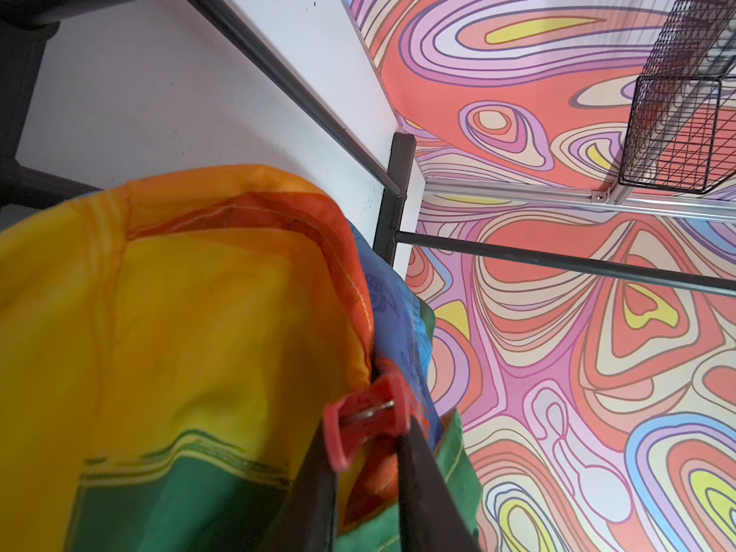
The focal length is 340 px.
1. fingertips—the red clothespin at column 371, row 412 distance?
17 mm.
